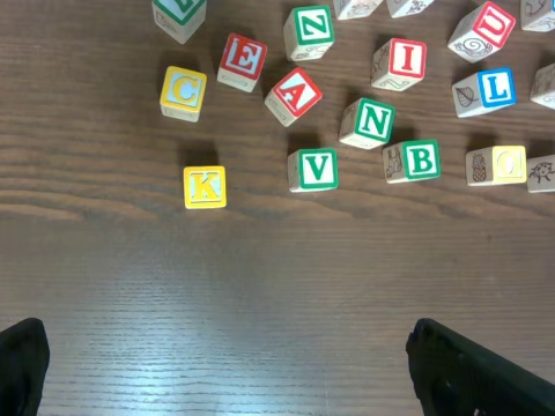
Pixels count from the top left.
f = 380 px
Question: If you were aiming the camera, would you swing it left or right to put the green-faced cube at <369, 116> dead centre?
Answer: right

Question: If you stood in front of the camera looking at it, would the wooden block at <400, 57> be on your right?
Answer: no

